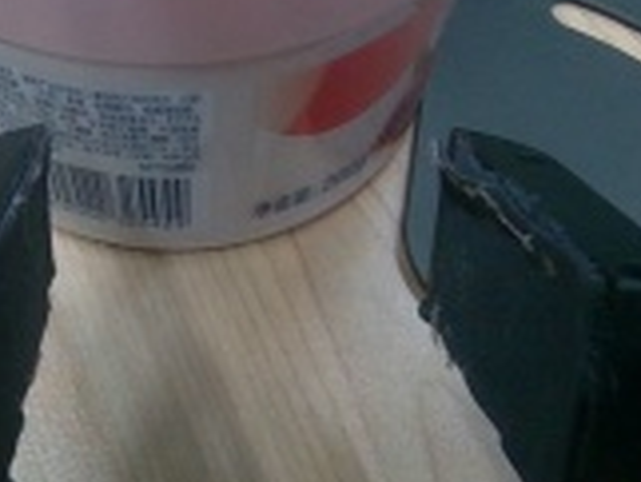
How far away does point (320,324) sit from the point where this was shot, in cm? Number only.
14.1
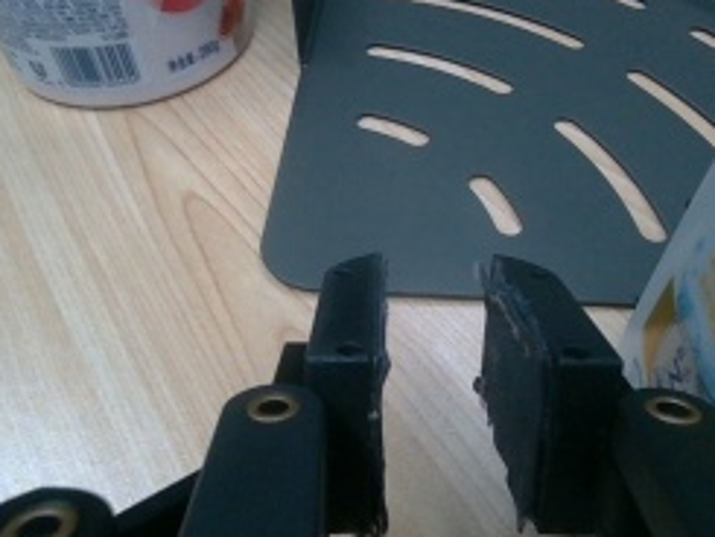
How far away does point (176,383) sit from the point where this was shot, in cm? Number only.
15.8
